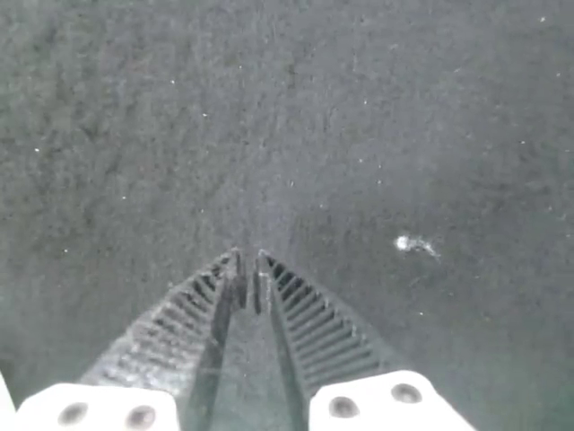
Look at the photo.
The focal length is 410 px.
> From where this photo was taken, how far away is the point at column 78, row 358 (cm)? Digits only.
15.6
> If you measured straight from the point at column 56, row 348 to the point at column 508, row 69 with a ruler, what would you get (cm)? Digits only.
19.8
> If I drew a straight line from the point at column 78, row 358 to the point at column 414, row 30, how long would it be (cm)? Digits only.
17.6
> What's the distance from my viewpoint to the point at column 508, row 69 (cm)? Digits only.
14.6
